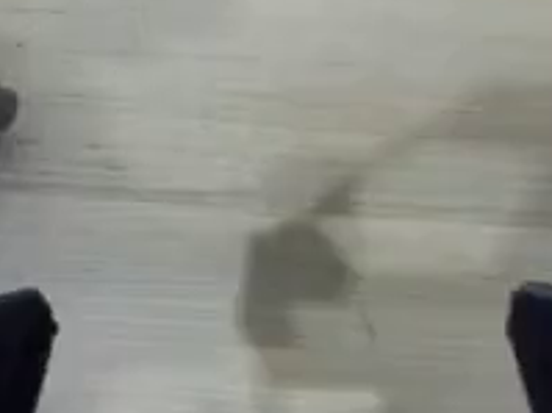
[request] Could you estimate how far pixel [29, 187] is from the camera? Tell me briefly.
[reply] Depth: 421 mm.
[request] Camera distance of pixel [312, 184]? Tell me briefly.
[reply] Around 407 mm.
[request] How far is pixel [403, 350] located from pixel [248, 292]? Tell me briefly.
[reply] ~67 mm
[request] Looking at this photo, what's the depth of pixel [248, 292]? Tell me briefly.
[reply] 411 mm from the camera.
